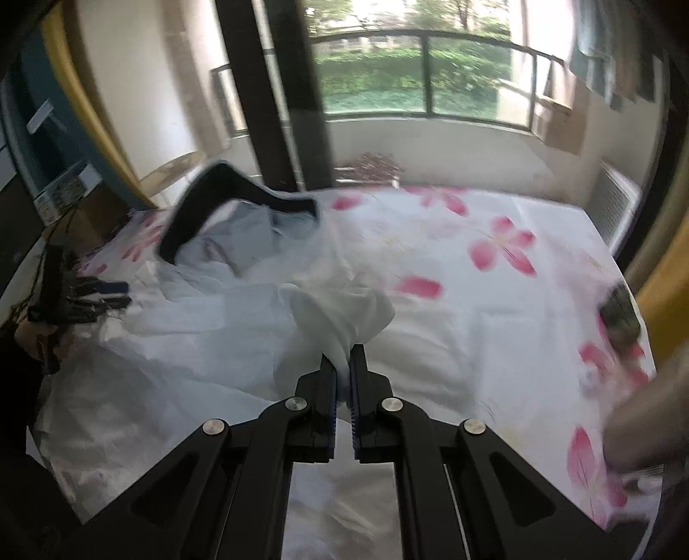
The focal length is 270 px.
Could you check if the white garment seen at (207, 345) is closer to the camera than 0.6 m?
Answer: yes
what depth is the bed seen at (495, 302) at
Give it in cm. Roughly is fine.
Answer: around 22 cm
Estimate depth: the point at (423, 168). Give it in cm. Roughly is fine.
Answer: around 153 cm
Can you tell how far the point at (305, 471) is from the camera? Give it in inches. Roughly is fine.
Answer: around 6 in
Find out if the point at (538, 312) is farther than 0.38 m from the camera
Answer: no
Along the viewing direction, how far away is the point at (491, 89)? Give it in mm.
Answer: around 1160 mm
